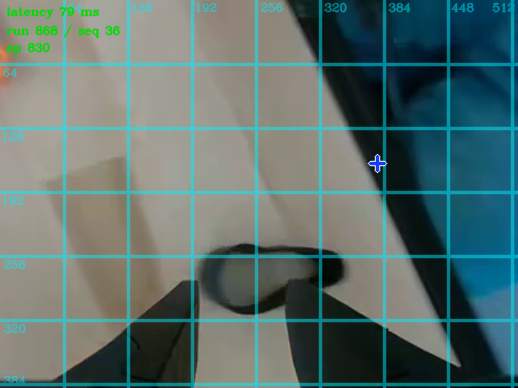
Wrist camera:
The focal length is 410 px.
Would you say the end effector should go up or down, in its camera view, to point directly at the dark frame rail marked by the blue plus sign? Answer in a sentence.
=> It's up.
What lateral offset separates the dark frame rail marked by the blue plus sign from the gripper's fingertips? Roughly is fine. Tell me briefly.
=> Should be 0.07 m to the right.
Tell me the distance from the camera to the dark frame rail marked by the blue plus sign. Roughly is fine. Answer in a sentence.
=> The depth is 0.19 m.
